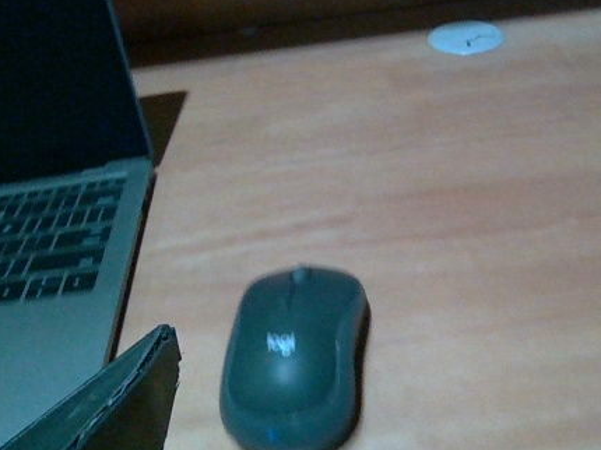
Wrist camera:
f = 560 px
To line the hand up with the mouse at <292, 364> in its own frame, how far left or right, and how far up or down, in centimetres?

Left by 3.3 centimetres, down by 8.8 centimetres

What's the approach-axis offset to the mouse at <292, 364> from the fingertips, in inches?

3.4 inches

